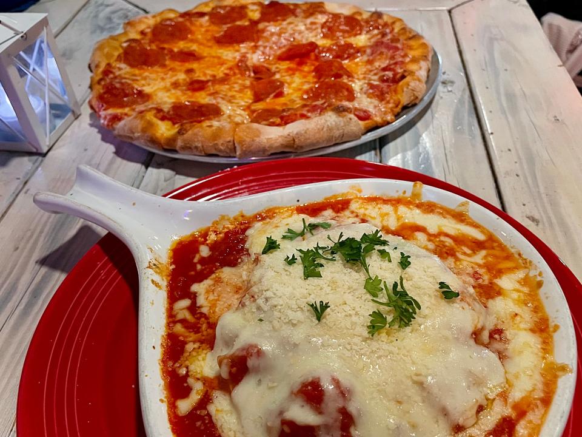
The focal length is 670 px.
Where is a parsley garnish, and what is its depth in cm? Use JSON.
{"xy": [399, 305], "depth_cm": 37.1}
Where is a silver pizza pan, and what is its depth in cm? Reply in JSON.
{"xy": [341, 146], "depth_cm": 54.0}
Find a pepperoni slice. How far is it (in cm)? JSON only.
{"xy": [190, 112], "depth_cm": 58.1}
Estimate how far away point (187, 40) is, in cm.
70.8
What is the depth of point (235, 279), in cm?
42.0
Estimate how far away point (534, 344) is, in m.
0.38
